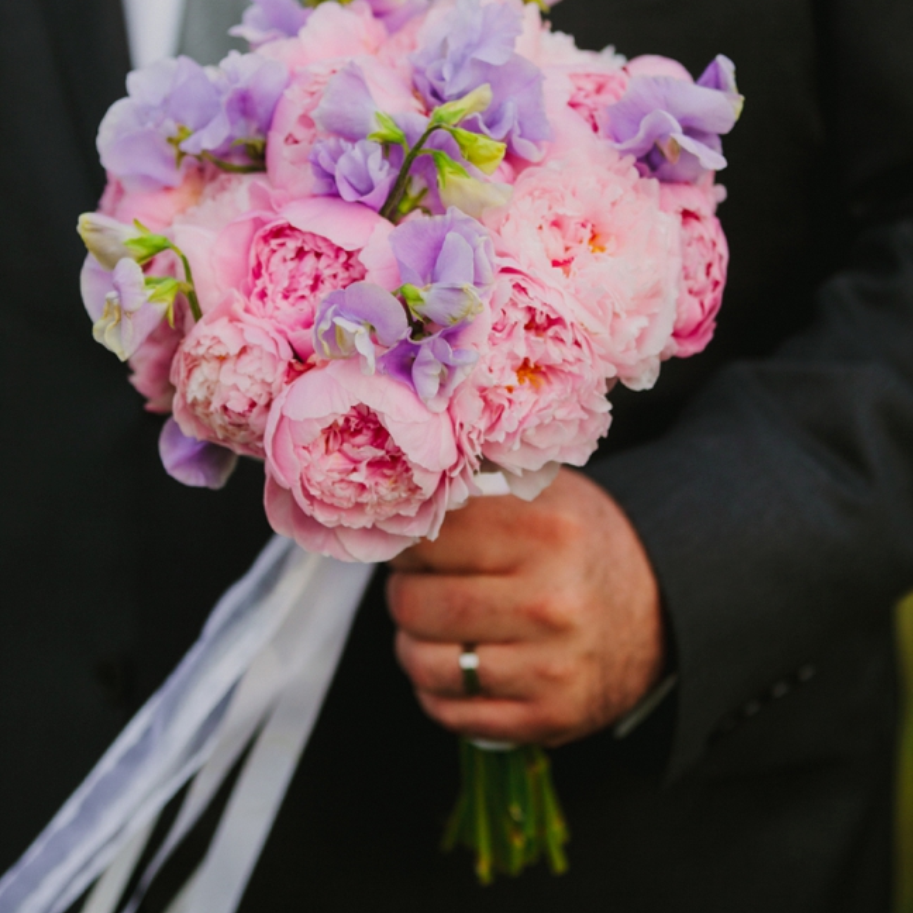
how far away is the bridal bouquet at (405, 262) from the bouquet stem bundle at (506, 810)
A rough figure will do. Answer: 30 centimeters.
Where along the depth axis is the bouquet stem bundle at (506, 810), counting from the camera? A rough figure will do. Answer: 79 centimeters.
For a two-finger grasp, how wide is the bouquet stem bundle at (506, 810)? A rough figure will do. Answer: 5 centimeters.
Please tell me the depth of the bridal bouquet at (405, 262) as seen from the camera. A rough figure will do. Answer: 60 centimeters.
